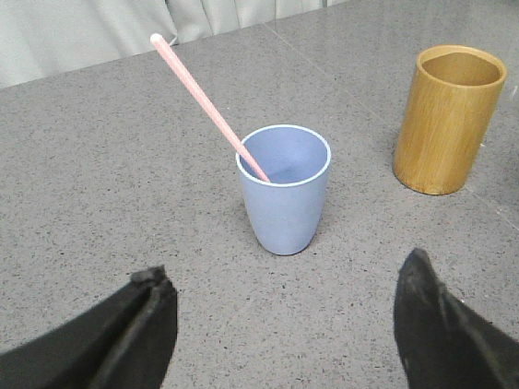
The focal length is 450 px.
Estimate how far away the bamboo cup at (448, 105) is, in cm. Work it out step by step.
Real size ~ 14.9 cm
Opposite edges: (420, 191), (468, 47)
Size in pixels = sqrt((468 - 420)**2 + (191 - 47)**2) = 152 px
Distance = focal length * real size / size in pixels = 450 * 14.9 / 152 = 44.1 cm
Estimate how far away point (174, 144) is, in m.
0.55
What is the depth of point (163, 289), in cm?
10.2
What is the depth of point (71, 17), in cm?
62.3
